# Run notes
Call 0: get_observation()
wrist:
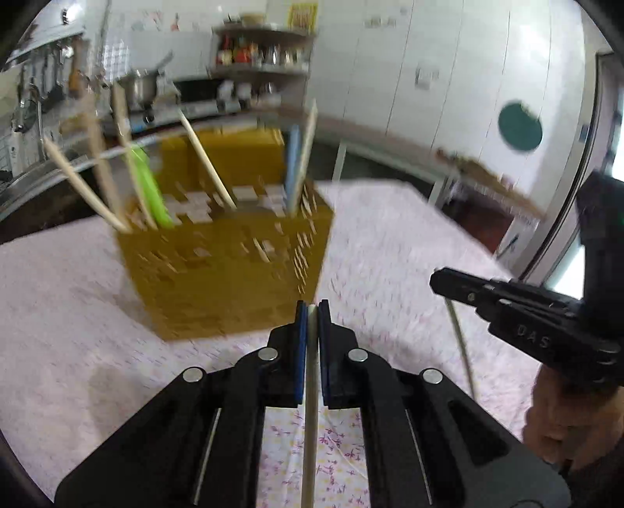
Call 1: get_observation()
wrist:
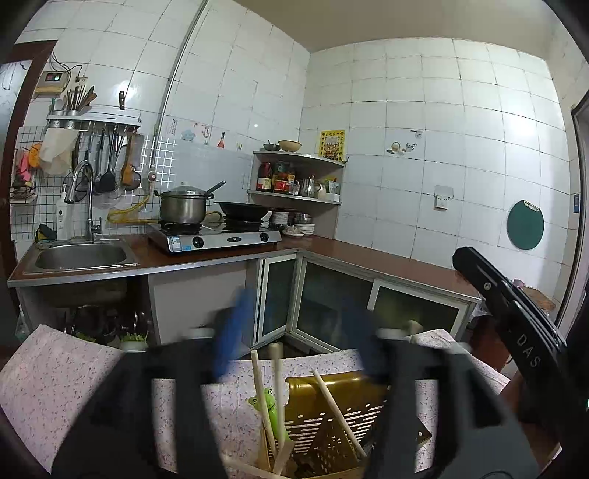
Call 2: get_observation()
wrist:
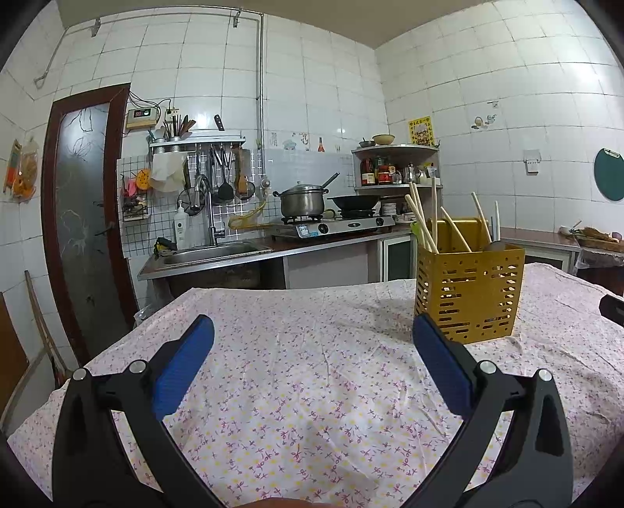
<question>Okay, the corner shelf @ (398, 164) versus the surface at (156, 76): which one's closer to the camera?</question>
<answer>the surface at (156, 76)</answer>
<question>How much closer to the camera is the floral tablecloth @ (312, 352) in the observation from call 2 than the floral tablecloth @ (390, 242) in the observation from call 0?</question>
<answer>8.0 centimetres</answer>
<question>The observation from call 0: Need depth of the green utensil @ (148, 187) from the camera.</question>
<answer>15.5 centimetres</answer>
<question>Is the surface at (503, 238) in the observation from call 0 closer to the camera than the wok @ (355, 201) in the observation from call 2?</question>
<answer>yes</answer>
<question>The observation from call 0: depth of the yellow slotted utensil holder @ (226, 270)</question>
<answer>15.9 centimetres</answer>
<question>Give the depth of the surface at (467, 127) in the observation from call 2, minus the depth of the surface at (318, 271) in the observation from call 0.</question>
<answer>122.2 centimetres</answer>
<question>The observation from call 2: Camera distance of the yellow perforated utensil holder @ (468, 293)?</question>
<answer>25.0 centimetres</answer>
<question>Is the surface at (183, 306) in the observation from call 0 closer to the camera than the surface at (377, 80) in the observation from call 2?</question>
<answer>yes</answer>
